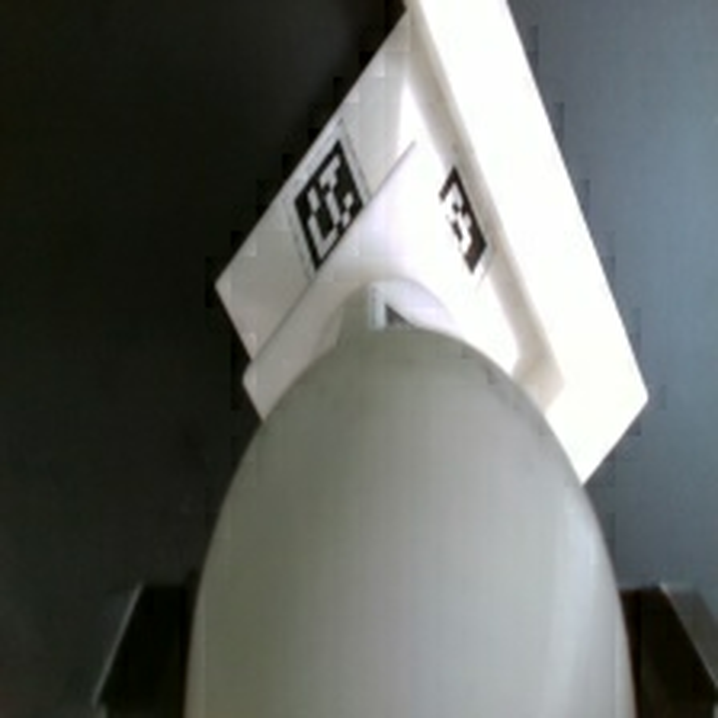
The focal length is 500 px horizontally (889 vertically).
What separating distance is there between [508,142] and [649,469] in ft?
0.353

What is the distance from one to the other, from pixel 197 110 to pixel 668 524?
20.9 centimetres

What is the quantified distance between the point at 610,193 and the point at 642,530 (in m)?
0.082

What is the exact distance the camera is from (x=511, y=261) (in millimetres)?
172

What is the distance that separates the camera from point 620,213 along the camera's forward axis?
0.628 feet

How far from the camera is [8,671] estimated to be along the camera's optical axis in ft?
0.716

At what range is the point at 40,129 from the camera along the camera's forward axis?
0.184m

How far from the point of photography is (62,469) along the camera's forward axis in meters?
0.204

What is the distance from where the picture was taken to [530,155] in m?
0.159

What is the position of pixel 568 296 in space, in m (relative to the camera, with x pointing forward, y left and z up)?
(0.167, -0.067, 0.010)

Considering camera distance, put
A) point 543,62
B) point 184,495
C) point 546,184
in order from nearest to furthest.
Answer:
point 546,184
point 543,62
point 184,495

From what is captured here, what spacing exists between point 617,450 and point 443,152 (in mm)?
102

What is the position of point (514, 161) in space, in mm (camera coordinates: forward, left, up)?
(159, -47, 34)

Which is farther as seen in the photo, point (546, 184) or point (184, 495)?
point (184, 495)

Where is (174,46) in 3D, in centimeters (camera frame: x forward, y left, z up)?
(18.0, 6.7, 6.1)

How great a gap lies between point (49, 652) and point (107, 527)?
0.044 meters

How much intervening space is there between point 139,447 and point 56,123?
74 mm

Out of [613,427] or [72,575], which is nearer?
[613,427]

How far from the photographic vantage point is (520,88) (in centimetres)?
15.6

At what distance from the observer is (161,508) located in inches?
8.15

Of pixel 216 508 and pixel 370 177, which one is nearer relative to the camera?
pixel 370 177

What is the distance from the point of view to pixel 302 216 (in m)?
0.177

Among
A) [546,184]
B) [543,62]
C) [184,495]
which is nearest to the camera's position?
[546,184]
